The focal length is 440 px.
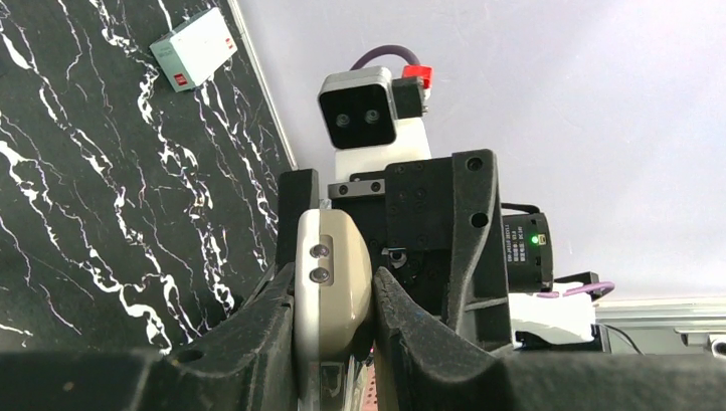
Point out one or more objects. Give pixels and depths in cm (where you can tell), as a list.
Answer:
- white box (192,46): 47.7 cm
- motor label (514,253)

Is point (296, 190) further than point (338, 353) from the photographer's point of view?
Yes

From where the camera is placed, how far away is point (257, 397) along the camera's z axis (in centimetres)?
6.3

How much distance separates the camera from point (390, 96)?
246 millimetres

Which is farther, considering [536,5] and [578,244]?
[578,244]

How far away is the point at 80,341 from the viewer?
1.117 ft

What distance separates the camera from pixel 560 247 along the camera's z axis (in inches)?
30.77

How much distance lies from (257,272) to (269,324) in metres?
0.526

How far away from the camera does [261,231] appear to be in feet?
2.029

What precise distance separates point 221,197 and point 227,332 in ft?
1.589

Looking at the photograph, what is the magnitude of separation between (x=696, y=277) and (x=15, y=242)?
940 mm

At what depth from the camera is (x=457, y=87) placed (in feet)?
2.197

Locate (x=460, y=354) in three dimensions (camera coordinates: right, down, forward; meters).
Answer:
(0.017, 0.026, 0.075)

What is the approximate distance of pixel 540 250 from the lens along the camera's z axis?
28.9 cm

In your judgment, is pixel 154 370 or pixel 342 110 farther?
pixel 342 110

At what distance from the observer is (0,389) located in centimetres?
3.1

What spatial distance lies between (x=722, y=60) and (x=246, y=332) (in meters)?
0.712

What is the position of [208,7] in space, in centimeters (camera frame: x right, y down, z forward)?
(-20.4, -26.1, 57.0)
